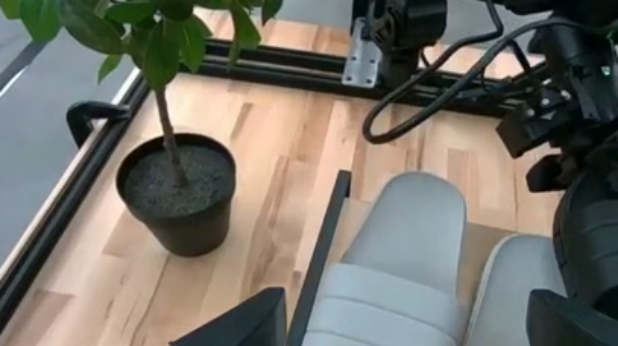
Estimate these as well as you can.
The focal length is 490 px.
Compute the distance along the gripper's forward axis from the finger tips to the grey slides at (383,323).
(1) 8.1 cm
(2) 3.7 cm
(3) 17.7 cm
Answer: 3
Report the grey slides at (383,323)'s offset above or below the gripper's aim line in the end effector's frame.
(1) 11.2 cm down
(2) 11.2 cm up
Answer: 1
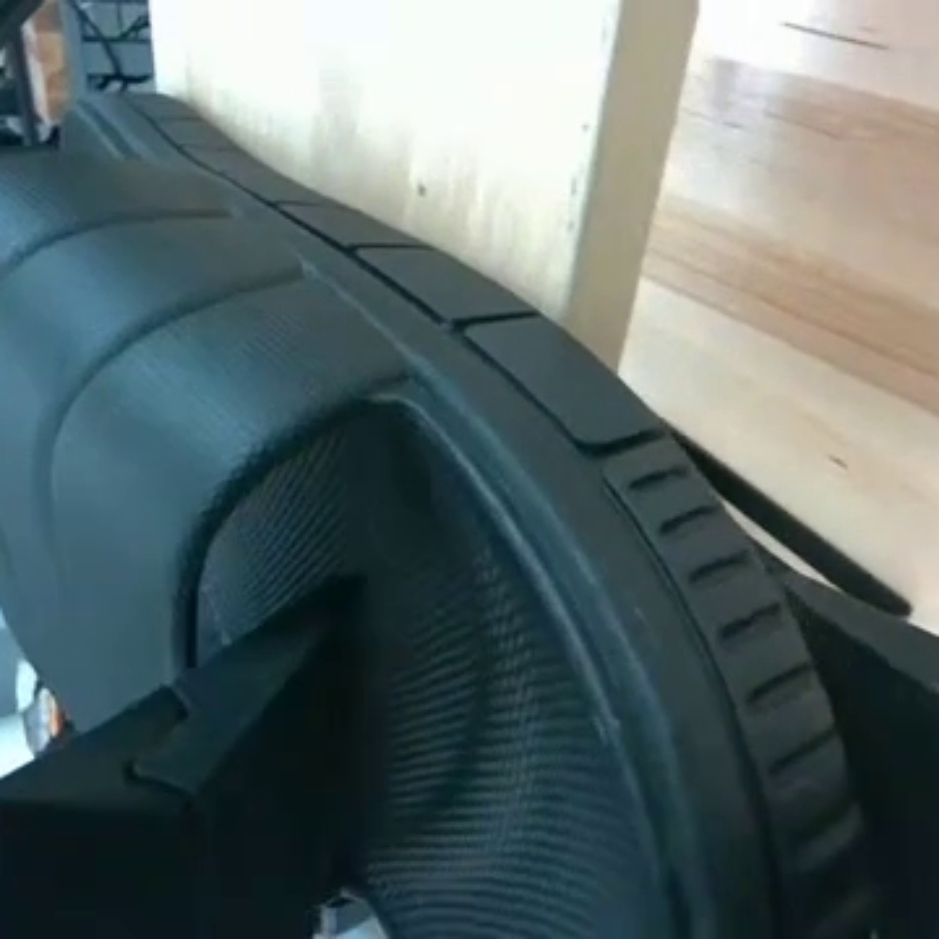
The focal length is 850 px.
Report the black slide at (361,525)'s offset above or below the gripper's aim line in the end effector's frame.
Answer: 1.5 cm up.
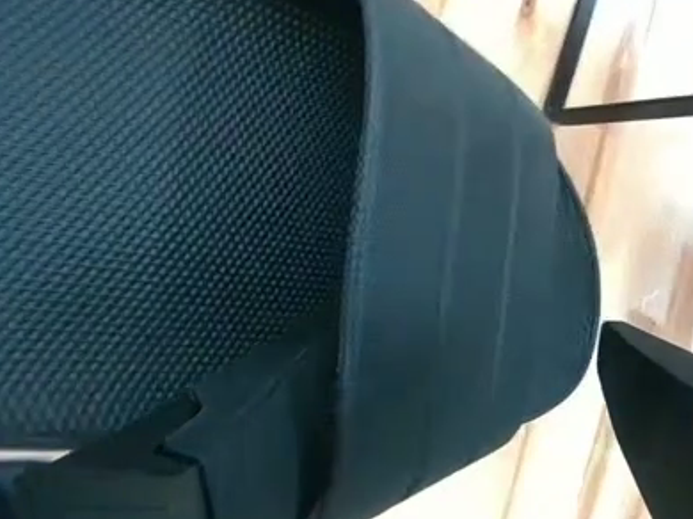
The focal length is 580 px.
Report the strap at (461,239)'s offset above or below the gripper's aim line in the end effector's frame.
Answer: 1.7 cm up.
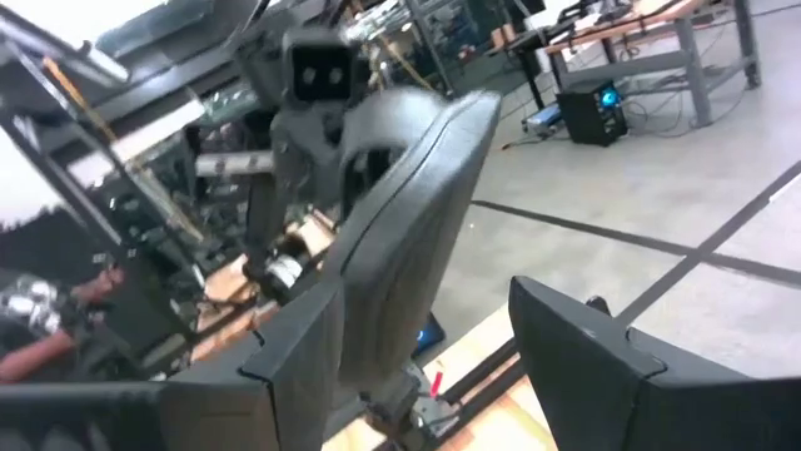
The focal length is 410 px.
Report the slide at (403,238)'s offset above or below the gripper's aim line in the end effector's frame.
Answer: 0.3 cm up.
